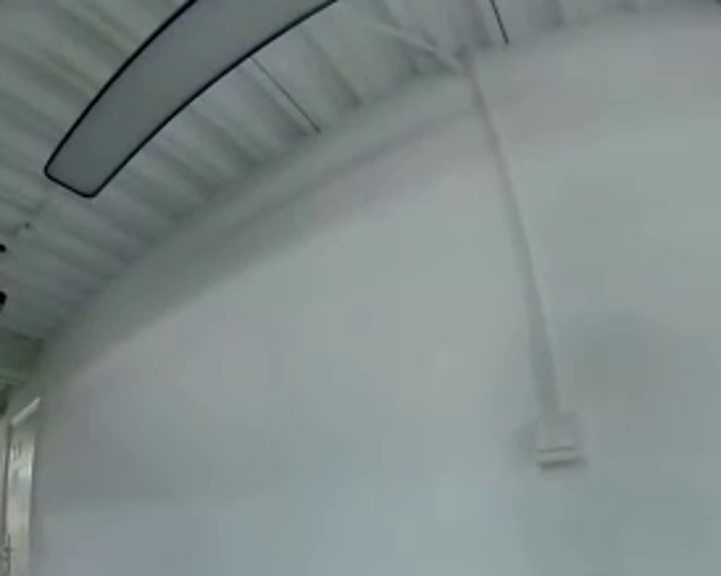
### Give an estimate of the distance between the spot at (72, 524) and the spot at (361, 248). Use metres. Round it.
Around 1.9 metres

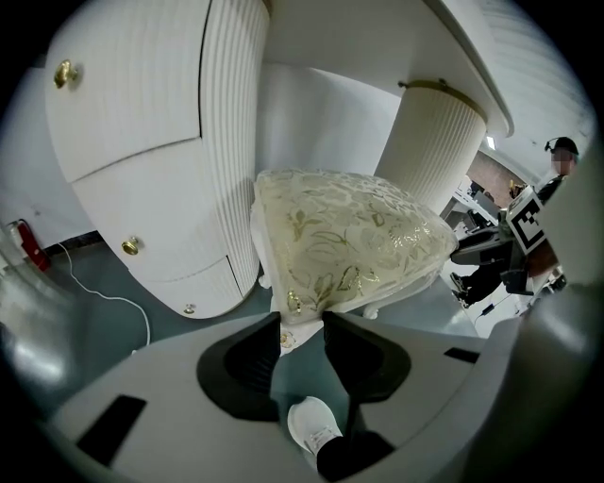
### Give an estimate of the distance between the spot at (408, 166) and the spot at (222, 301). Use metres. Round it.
Around 0.6 metres

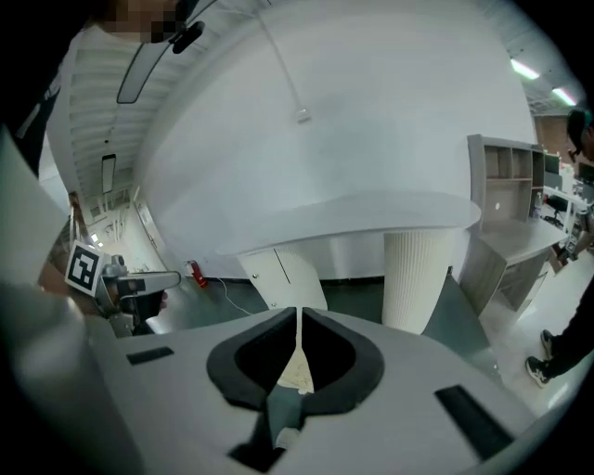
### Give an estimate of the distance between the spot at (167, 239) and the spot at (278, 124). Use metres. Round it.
Around 2.6 metres

